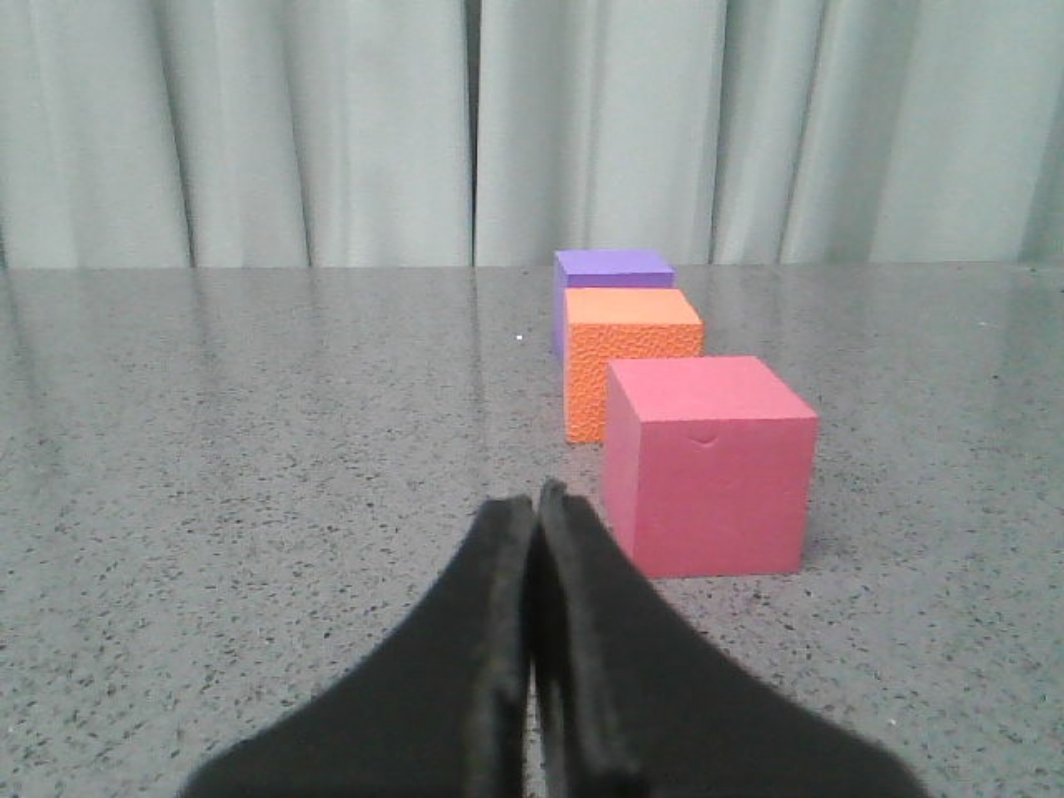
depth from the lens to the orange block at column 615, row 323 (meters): 0.367
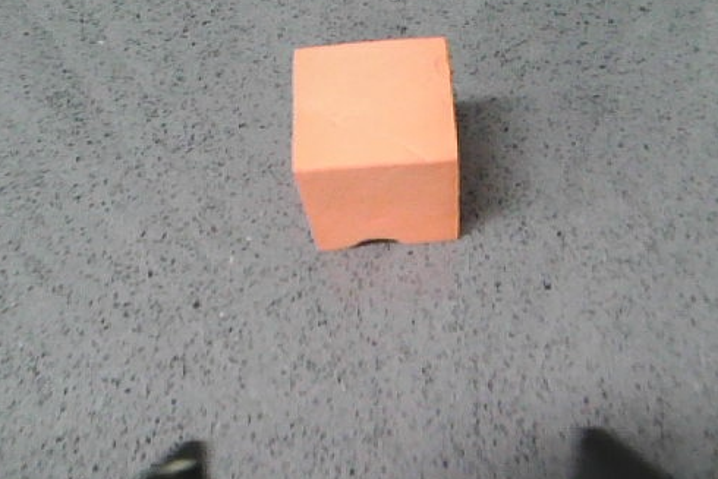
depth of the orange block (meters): 0.266
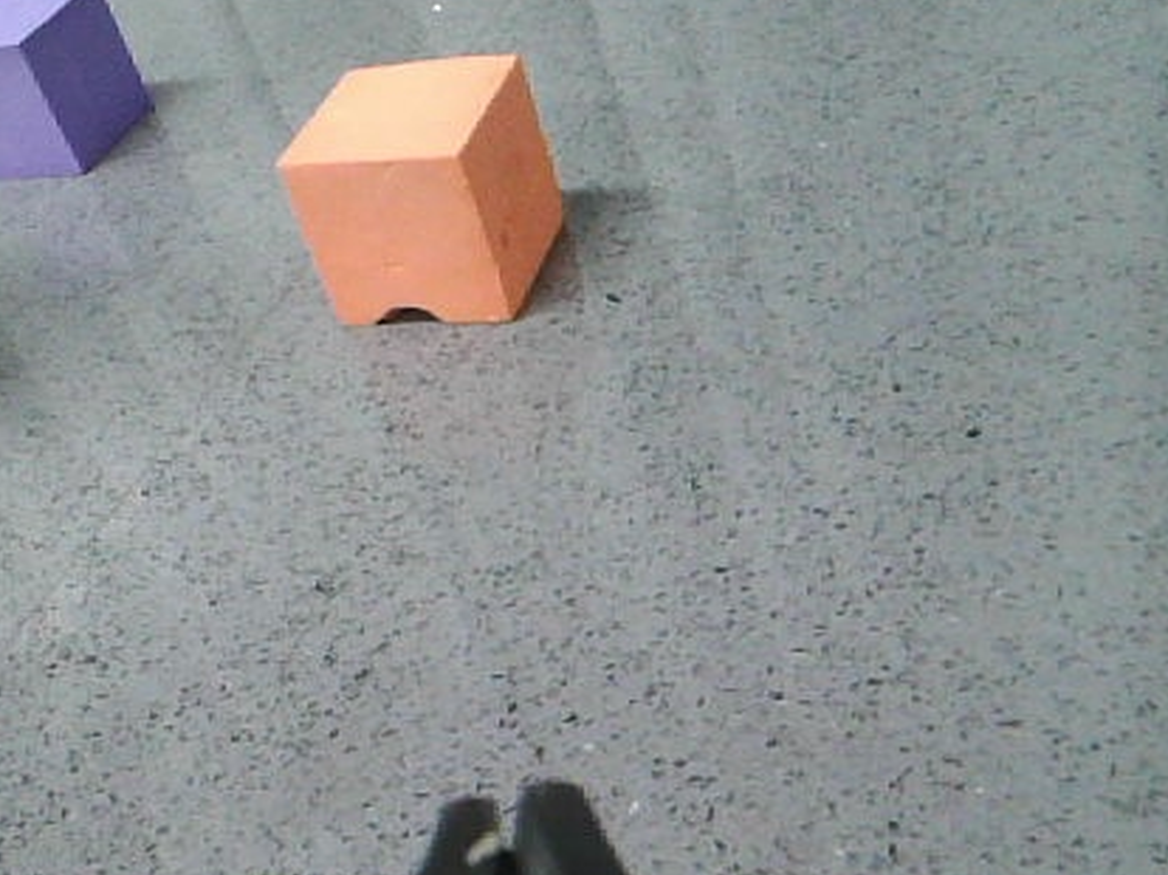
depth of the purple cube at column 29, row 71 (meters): 0.566
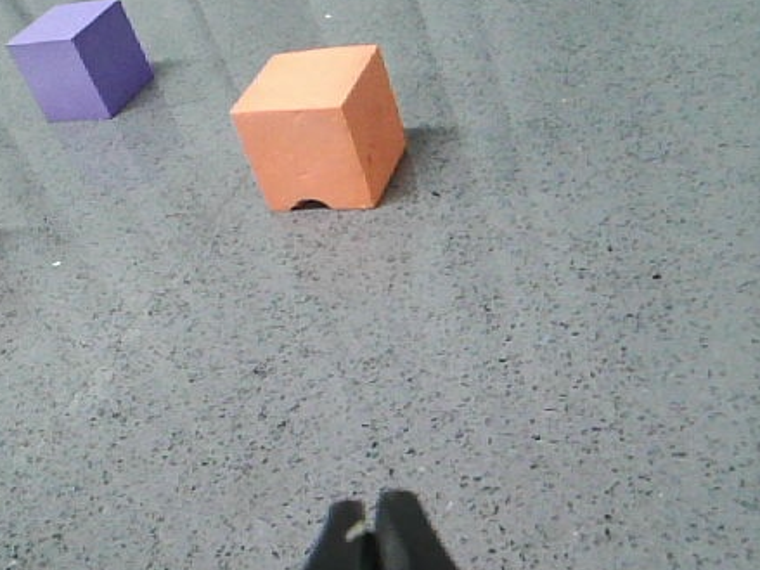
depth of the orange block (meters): 0.405
